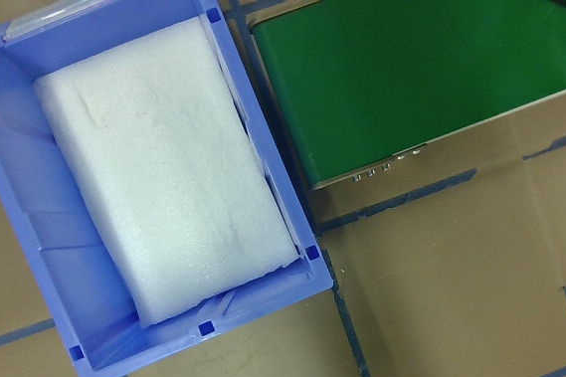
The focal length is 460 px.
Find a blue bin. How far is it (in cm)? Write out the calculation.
Location: (81, 283)
Endpoints: (11, 221), (262, 115)
Apparent span = √((262 − 11)² + (221 − 115)²) = 272 px
Physical span ≈ 20.3 cm
Distance = focal length × physical span / apparent span = 460 × 20.3 / 272 = 34.3 cm
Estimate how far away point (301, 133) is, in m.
0.406
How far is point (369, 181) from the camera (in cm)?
48.3
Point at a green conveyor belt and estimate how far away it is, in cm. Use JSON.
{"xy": [375, 79], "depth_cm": 40.8}
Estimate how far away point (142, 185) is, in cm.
43.4
